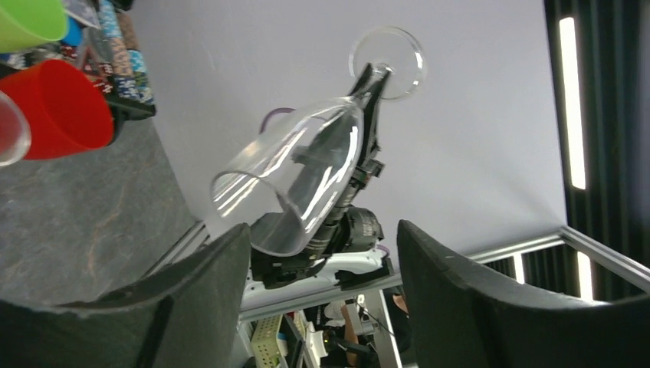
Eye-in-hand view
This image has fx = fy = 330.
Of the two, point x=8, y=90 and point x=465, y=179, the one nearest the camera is point x=8, y=90.
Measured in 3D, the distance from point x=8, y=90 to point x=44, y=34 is 2.8 inches.
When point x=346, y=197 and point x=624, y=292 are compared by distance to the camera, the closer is point x=346, y=197.
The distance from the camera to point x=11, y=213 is 15.2 inches.
